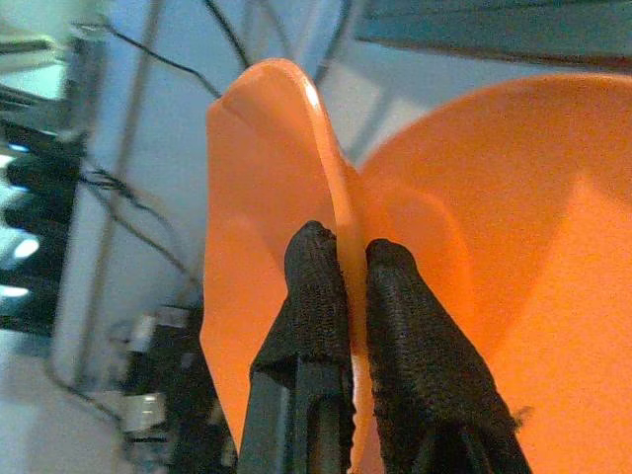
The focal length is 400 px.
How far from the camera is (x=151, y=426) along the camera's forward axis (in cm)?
50.5

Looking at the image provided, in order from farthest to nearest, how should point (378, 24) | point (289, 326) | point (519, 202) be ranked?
point (378, 24) > point (519, 202) > point (289, 326)

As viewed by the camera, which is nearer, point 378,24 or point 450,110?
point 450,110

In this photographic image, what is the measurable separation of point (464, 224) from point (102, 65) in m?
0.43

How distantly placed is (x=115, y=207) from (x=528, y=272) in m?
0.51

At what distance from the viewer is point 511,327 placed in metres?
0.15

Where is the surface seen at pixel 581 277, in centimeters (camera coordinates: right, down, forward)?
(8.6, 1.3, 12.9)

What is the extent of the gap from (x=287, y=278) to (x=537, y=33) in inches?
6.62

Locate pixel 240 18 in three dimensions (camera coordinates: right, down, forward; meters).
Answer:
(-0.088, -0.245, 0.440)

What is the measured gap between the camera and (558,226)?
141mm

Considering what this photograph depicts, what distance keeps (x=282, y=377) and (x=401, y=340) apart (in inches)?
0.79

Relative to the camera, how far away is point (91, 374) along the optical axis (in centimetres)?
65.8

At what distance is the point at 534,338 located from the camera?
138 mm

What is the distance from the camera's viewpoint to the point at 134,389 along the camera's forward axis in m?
0.53

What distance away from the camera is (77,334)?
0.60 meters

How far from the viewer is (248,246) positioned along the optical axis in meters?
0.23

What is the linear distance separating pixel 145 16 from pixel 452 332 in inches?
18.96

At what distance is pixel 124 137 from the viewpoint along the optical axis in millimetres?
477

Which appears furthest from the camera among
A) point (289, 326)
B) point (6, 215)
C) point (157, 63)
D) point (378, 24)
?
point (6, 215)

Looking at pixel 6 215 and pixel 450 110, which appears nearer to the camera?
pixel 450 110

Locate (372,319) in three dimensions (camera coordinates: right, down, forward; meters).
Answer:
(0.010, 0.015, 0.076)

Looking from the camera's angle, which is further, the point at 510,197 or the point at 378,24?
the point at 378,24

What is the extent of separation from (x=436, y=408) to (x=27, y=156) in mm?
638
